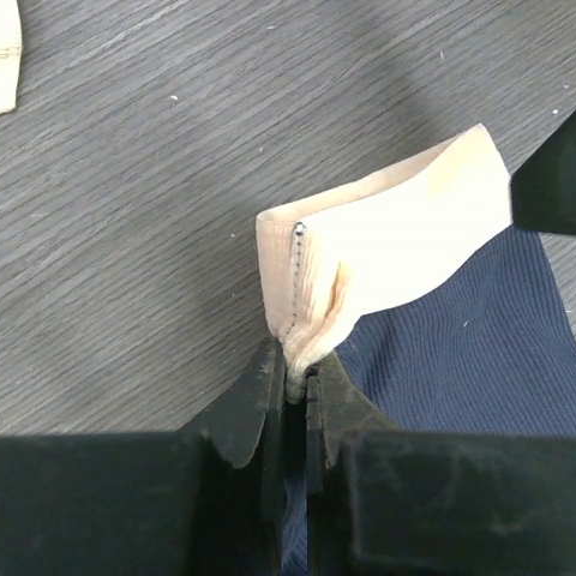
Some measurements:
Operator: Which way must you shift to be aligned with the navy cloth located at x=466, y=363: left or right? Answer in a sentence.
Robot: The navy cloth located at x=466, y=363 is positioned to the gripper's right.
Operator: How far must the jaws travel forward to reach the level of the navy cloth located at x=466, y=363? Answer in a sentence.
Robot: The gripper's remaining advance to be level with the navy cloth located at x=466, y=363 is 0.020m.
